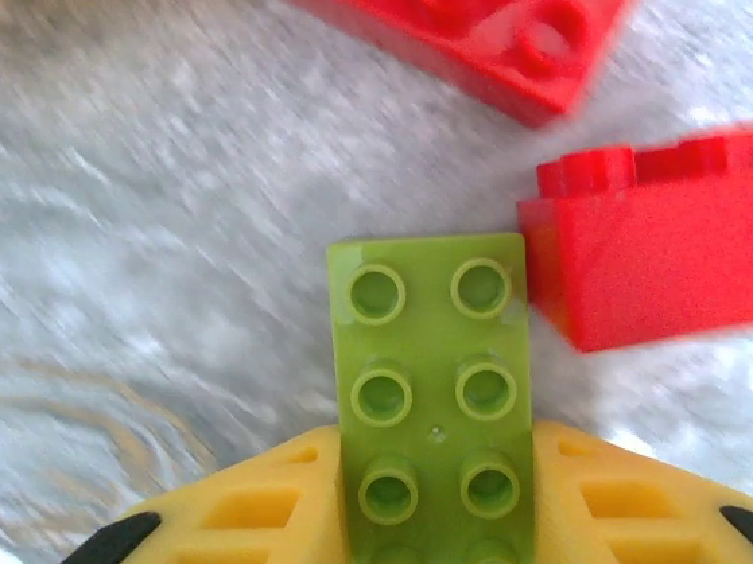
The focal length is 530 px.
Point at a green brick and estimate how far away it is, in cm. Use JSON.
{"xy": [429, 311], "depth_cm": 8.2}
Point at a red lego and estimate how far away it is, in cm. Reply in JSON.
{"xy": [687, 237], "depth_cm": 6.3}
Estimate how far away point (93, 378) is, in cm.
9.6
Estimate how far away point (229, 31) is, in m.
0.09
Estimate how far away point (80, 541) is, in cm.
9.9
